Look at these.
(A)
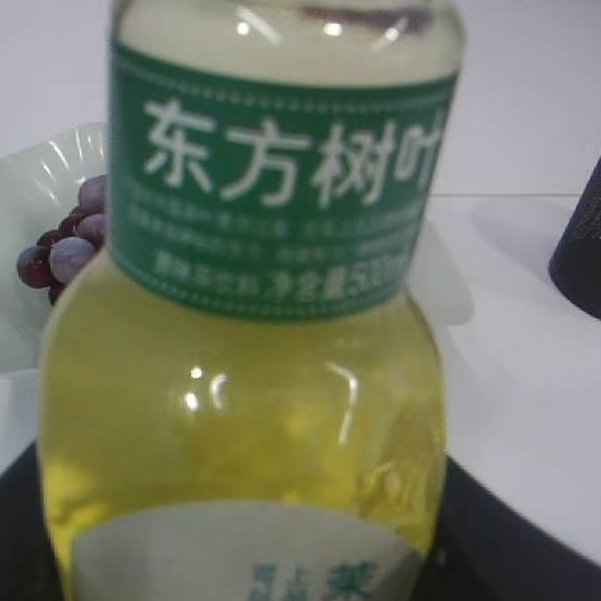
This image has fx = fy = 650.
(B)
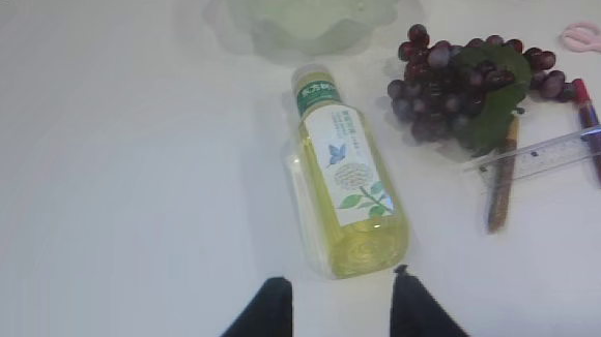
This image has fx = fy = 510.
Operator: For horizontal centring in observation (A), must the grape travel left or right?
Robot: Right
